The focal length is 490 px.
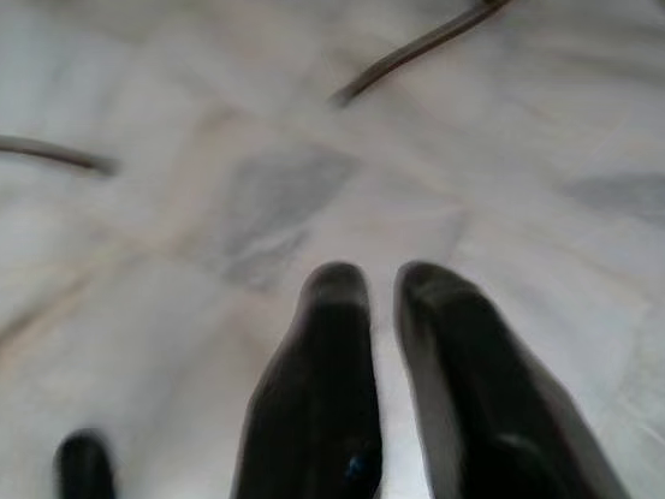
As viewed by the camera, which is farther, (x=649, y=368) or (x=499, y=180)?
(x=499, y=180)

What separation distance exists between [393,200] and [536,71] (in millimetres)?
349

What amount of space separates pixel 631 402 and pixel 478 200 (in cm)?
35.0

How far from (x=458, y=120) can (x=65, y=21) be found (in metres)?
0.71

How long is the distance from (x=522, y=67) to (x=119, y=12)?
2.340 feet

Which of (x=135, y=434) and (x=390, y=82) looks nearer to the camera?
(x=135, y=434)

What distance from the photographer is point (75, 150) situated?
796 millimetres

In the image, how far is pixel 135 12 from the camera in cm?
85.0

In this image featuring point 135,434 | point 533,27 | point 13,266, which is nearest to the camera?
point 135,434

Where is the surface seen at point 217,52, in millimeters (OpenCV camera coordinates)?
(-200, -341, 831)

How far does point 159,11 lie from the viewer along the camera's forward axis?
85.1 cm

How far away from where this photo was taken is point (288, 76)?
81.9 centimetres

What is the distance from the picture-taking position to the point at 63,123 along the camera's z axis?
80.6cm

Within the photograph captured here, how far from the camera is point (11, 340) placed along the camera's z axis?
2.277ft

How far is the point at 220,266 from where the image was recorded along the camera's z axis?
0.72 m

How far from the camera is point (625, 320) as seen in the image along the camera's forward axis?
2.254ft

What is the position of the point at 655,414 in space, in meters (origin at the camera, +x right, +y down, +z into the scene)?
(0.424, 0.216, 0.642)

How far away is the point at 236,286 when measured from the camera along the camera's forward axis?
70.0cm

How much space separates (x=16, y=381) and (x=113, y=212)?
282 millimetres

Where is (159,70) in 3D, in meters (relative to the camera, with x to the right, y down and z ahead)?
(-0.298, -0.308, 0.825)

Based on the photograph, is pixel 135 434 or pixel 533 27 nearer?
pixel 135 434

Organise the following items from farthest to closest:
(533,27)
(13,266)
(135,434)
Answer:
(533,27) > (13,266) > (135,434)

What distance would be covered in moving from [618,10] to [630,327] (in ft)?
1.85
